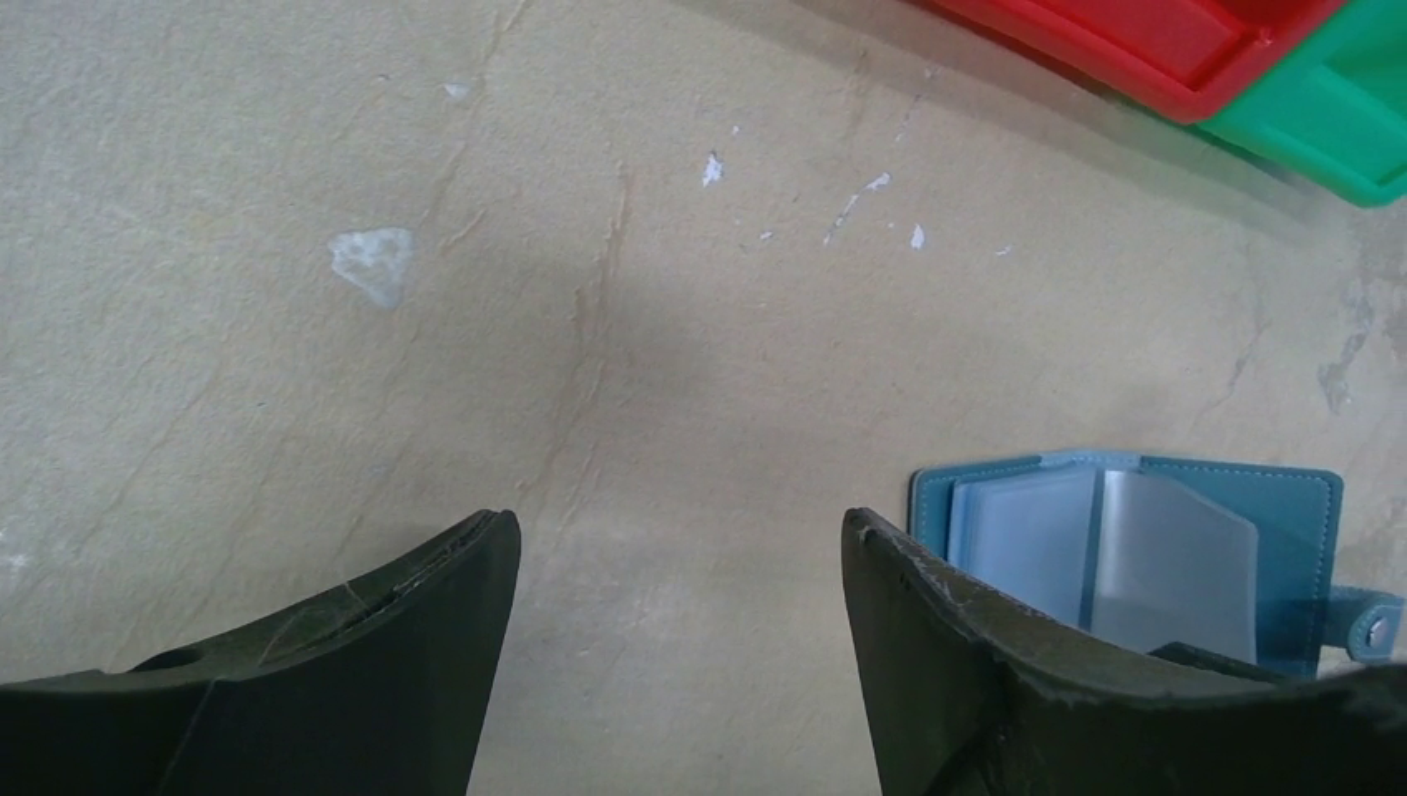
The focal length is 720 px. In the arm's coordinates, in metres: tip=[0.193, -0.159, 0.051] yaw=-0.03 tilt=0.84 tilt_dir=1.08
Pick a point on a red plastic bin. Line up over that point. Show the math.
Red plastic bin: pixel (1180, 50)
Spot straight below the gripper: (612, 485)
Offset right in the image ≈ 0.154 m
Offset up in the image ≈ 0.122 m
Image right, in the arm's axes = (cos(yaw), sin(yaw)) = (cos(-0.03), sin(-0.03)) = (1.000, -0.030)
Image up, in the arm's axes = (-sin(yaw), cos(yaw)) = (0.030, 1.000)
Move = offset right × image right + offset up × image up = 0.154 × (1.000, -0.030) + 0.122 × (0.030, 1.000) = (0.158, 0.117) m
Goal = tip + move = (0.193, -0.159) + (0.158, 0.117) = (0.351, -0.042) m
Distance to move = √(0.158² + 0.117²) = 0.197 m
Lined up before the move (within 0.02 m)? 0.197 ≥ 0.02, so no
